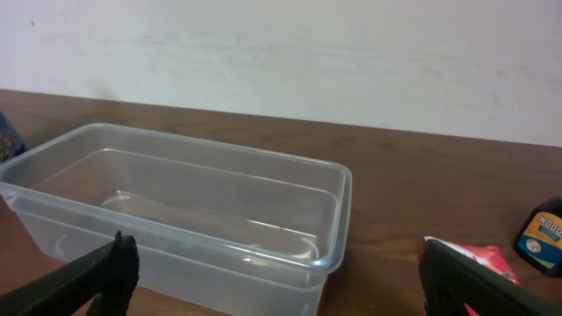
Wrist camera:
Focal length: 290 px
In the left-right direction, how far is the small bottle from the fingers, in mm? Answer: right: 269 mm
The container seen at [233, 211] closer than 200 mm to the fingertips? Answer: nope
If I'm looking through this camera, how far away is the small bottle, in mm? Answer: 294 mm
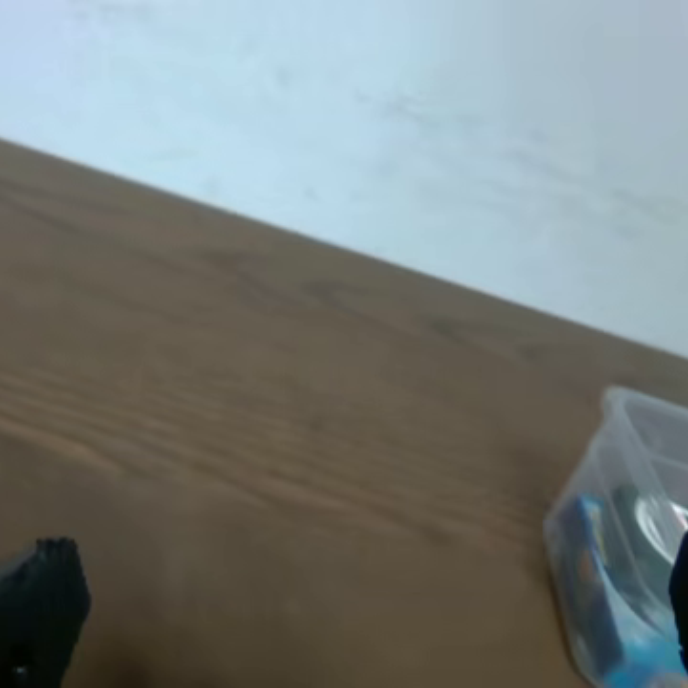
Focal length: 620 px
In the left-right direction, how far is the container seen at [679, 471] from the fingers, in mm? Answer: right: 187 mm
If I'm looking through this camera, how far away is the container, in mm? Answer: 369 mm
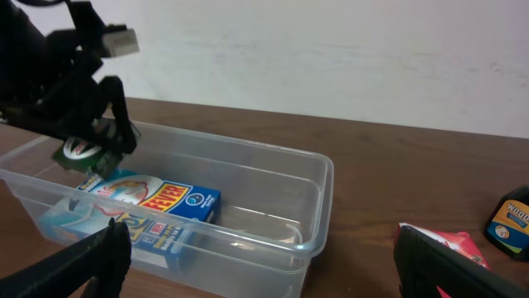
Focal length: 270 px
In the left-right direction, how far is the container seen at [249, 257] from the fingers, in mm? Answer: left: 10 mm
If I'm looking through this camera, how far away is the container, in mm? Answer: 200 mm
